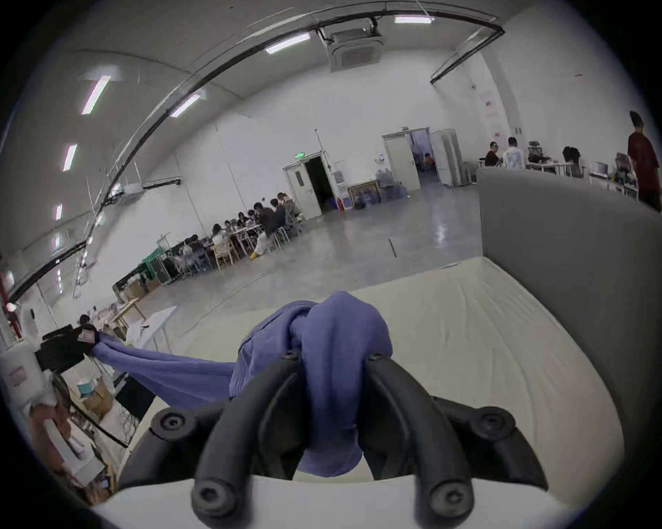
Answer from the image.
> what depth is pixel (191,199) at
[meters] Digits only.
6.83
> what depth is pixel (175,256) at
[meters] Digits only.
5.53
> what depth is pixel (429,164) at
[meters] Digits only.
6.53
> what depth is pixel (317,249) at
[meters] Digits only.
3.85
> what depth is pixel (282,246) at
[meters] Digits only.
4.92
